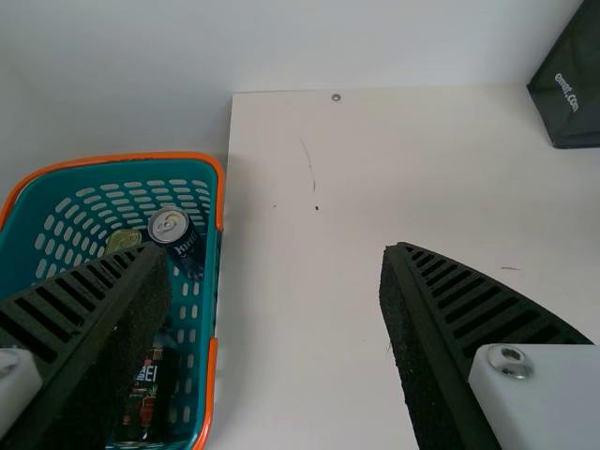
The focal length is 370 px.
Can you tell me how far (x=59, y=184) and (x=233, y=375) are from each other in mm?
358

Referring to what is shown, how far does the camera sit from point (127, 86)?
1.937 ft

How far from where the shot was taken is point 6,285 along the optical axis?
1.395ft

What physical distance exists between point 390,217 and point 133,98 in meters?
0.465

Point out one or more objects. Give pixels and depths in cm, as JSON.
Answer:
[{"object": "coffee bottle", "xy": [148, 398], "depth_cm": 46.8}]

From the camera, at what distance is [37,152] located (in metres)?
0.606

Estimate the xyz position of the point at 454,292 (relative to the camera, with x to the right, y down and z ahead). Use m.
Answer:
(0.039, 0.018, 0.091)

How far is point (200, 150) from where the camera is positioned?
0.731 metres

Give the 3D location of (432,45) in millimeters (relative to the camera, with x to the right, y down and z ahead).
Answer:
(195, -257, 535)

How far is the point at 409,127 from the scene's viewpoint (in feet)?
1.850

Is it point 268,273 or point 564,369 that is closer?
point 564,369

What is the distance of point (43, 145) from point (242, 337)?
492 millimetres

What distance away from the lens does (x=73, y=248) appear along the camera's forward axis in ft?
1.780

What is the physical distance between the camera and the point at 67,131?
2.195 ft

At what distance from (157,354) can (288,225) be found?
0.249 meters

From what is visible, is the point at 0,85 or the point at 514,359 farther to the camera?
the point at 0,85

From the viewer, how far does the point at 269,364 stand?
0.417m

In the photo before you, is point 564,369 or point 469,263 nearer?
point 564,369
